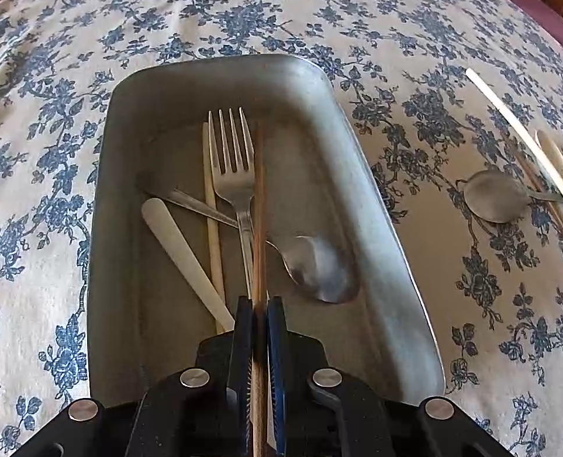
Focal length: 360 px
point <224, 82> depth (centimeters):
20.5
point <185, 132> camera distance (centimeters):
22.6
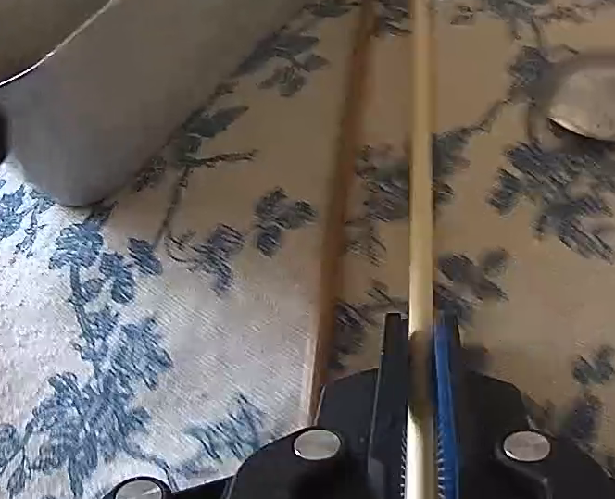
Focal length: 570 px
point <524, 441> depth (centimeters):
7.7
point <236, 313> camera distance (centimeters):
14.6
